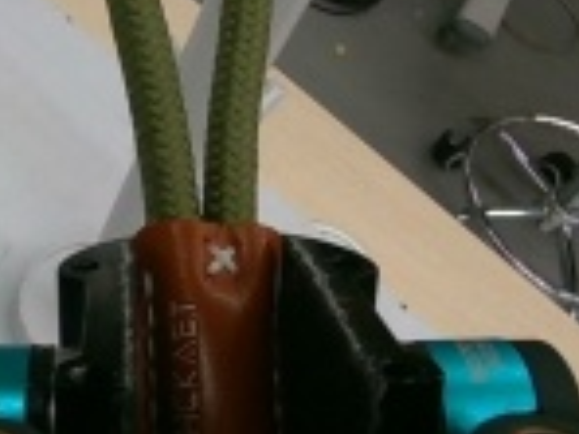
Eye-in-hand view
Is the distance from the camera to the point at (99, 17) greater than the distance to the point at (1, 150)? Return a boolean.
True

Does the point at (48, 44) sit beyond the 0.2m mark from the camera? Return a boolean.
True

Please tell me the depth of the point at (436, 295) as seen from the camera.
That's 0.423m.

How much deeper does the point at (530, 41) sit in the image than the point at (467, 134)?
Close to 0.270m.

Can you tell how far the point at (48, 60) is from the camera?
Close to 0.375m.

What's the straight distance from the point at (1, 150) over to the point at (436, 295)?
It's about 0.214m.

